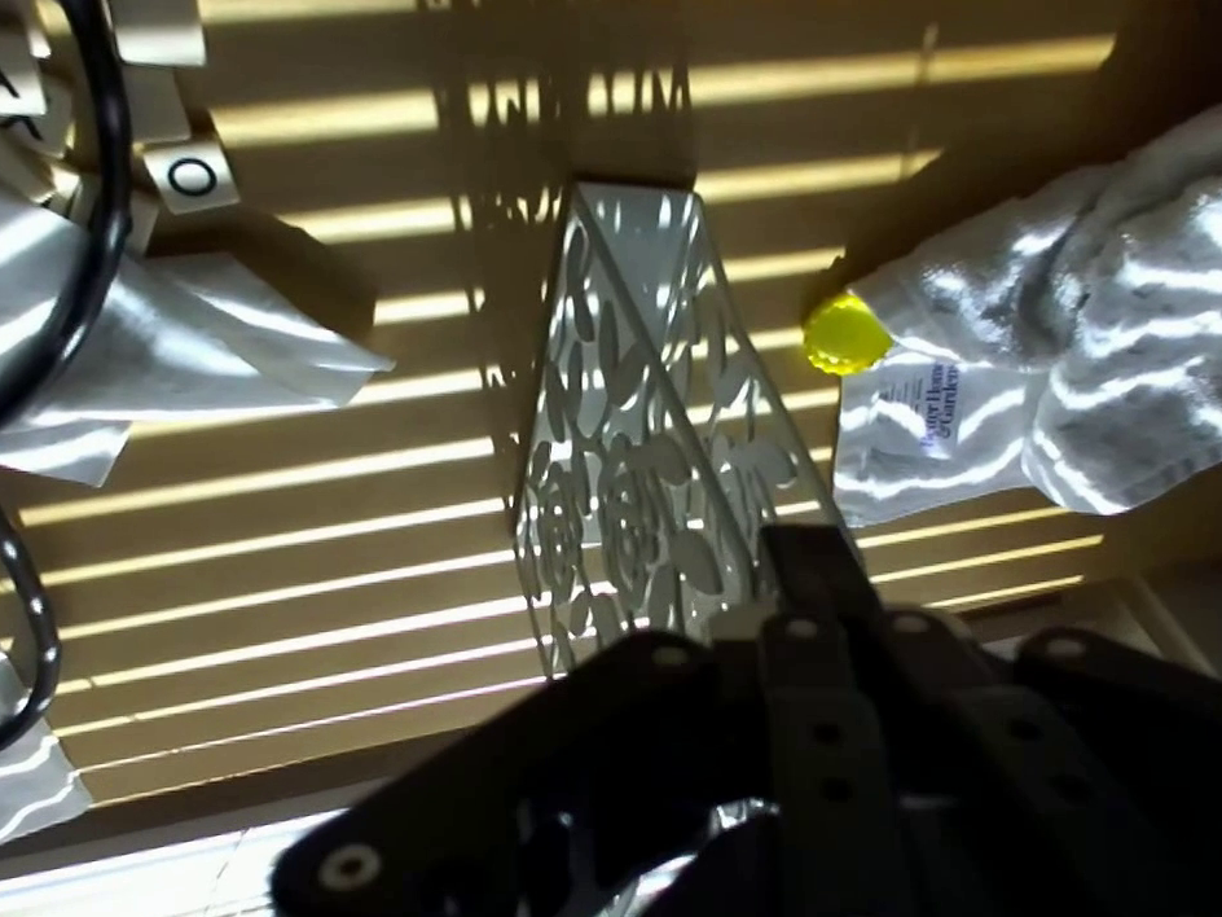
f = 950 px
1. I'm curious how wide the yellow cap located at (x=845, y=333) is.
2.8 cm
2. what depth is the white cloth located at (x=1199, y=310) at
32.7 cm
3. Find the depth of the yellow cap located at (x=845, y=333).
33.6 cm
